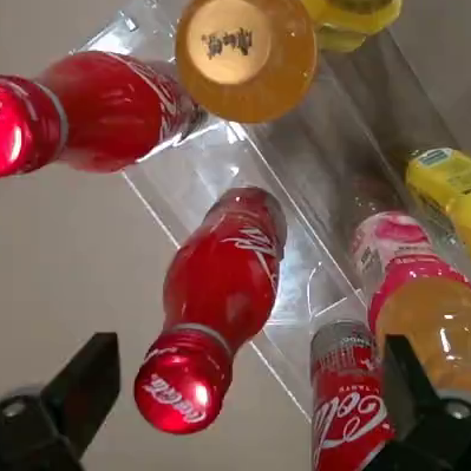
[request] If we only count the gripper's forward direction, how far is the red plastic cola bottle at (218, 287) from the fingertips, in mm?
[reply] 24 mm from the fingertips.
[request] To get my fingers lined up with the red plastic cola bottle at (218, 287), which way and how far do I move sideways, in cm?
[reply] Should be 1.5 cm to the left.
